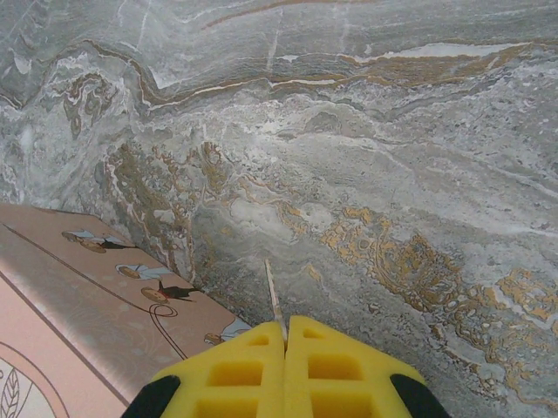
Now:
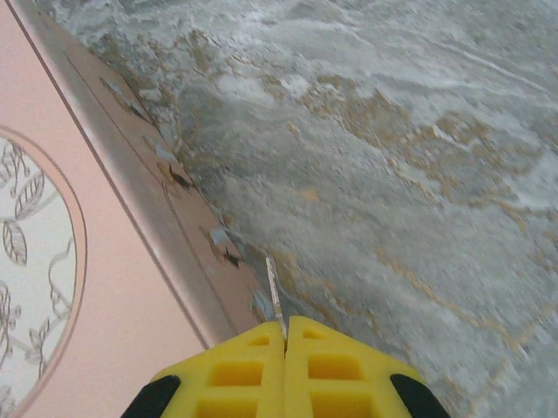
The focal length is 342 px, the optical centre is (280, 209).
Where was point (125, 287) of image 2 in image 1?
out of view
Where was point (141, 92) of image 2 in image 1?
[155, 212]
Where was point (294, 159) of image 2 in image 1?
[315, 312]
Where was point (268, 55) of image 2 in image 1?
[285, 177]
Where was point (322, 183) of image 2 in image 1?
hidden
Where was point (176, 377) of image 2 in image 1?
on the gripper
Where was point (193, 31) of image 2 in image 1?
[206, 144]
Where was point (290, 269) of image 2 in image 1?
out of view
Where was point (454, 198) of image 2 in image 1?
[525, 396]
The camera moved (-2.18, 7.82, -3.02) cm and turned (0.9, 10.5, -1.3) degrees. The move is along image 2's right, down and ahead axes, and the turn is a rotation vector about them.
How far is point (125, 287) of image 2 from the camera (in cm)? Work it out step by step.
In image 1: out of view, so can't triangulate
Depth ≈ 10.3 cm
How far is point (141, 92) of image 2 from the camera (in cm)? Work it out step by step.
In image 1: (155, 212)
Lens distortion: small
Corrected for the turn = (155, 212) rotated by (-0.9, -10.5, 1.3) degrees = (78, 214)
Parallax in y = 214 - 92 = 122 px
Pixels from centre = 214 - 209 = 5 px
Depth = (focal length · move down - pixels from centre · move ahead) / parallax = (342 · 7.82 - 5 · (-3.02)) / 122 = (2674.44 - (-15.1)) / 122 = 2689.54 / 122 = 22.0 cm
